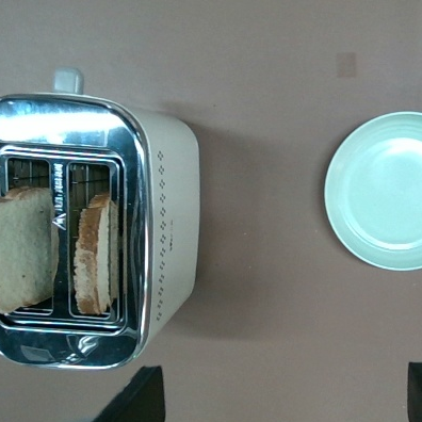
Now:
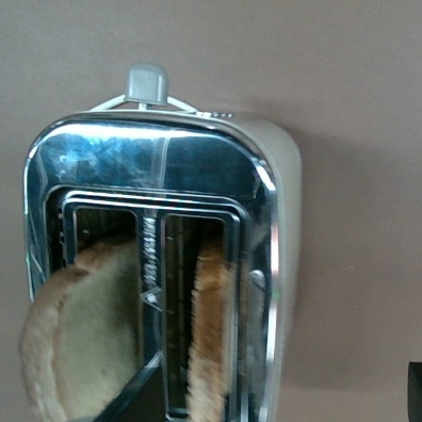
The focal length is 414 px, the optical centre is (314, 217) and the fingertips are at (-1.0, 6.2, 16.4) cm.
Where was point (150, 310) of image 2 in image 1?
[59, 233]
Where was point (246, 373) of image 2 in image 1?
[127, 278]
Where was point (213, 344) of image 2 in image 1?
[91, 239]
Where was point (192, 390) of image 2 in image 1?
[76, 271]
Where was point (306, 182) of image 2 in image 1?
[205, 165]
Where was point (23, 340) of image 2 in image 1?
out of view
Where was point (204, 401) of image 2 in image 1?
[85, 280]
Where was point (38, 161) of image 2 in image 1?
out of view
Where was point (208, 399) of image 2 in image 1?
[88, 279]
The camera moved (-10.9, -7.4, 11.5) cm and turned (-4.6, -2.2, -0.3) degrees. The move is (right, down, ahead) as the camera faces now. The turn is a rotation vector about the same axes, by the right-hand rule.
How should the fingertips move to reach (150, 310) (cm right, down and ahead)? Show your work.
Same point in image 1: (59, 233)
Lens distortion: small
With the camera's turn undone = (59, 233) rotated by (4.6, 2.2, 0.3) degrees = (80, 198)
Disparity in y = 198 − 310 = -112 px
Pixels from centre = 198 − 217 = -19 px
Depth = (focal length × move down − pixels from centre × move ahead) / disparity = (414 × (-7.4) − (-19) × 11.5) / (-112) = (-3063.6 − (-218.5)) / (-112) = -2845.1 / (-112) = 25.4 cm
Right of the camera = (x − centre x) × depth / focal length = (150 − 314) × 25.4 / 414 = -10.1 cm
Down from the camera = (y − centre y) × depth / focal length = (310 − 217) × 25.4 / 414 = 5.7 cm
From the fingertips = (right, down, depth) − fingertips = (-10.1, 5.7, 25.4) − (-1.0, 6.2, 16.4) = (-9.1, -0.5, 9.0) cm
Between the fingers? no
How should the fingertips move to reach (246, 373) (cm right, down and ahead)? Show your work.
Same point in image 1: (127, 278)
Lens distortion: small
With the camera's turn undone = (127, 278) rotated by (4.6, 2.2, 0.3) degrees = (147, 243)
Disparity in y = 243 − 373 = -130 px
Pixels from centre = 243 − 217 = 26 px
Depth = (focal length × move down − pixels from centre × move ahead) / disparity = (414 × (-7.4) − 26 × 11.5) / (-130) = (-3063.6 − 299) / (-130) = -3362.6 / (-130) = 25.9 cm
Right of the camera = (x − centre x) × depth / focal length = (246 − 314) × 25.9 / 414 = -4.3 cm
Down from the camera = (y − centre y) × depth / focal length = (373 − 217) × 25.9 / 414 = 9.8 cm
From the fingertips = (right, down, depth) − fingertips = (-4.3, 9.8, 25.9) − (-1.0, 6.2, 16.4) = (-3.3, 3.6, 9.5) cm
Between the fingers? no
